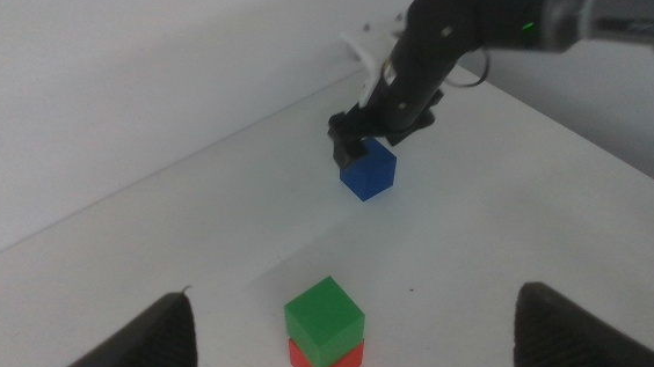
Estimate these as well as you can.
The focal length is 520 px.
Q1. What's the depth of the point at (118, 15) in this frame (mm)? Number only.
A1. 549

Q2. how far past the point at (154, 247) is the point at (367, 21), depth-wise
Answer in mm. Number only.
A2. 168

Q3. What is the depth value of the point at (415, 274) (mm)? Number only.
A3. 578

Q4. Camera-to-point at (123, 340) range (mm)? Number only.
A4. 94

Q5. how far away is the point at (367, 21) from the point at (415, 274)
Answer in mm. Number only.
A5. 405

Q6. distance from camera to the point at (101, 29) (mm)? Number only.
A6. 546

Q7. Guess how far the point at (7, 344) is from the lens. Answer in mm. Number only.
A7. 546

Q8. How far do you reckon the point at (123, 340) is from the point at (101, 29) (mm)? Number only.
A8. 525

